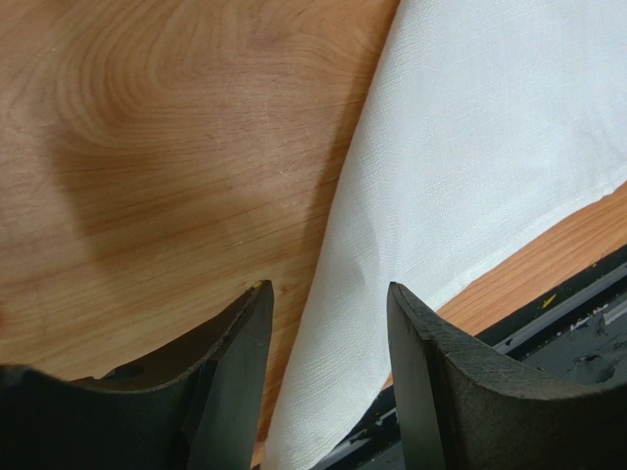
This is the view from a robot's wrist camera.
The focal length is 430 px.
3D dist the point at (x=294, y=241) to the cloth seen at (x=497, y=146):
11cm.
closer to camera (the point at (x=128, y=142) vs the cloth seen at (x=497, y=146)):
The point at (x=128, y=142).
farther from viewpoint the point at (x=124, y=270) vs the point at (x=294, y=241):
The point at (x=294, y=241).
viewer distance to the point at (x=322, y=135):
16cm.
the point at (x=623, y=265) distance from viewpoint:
30cm.
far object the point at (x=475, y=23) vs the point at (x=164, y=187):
The point at (x=475, y=23).
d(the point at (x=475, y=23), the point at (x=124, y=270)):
17cm.
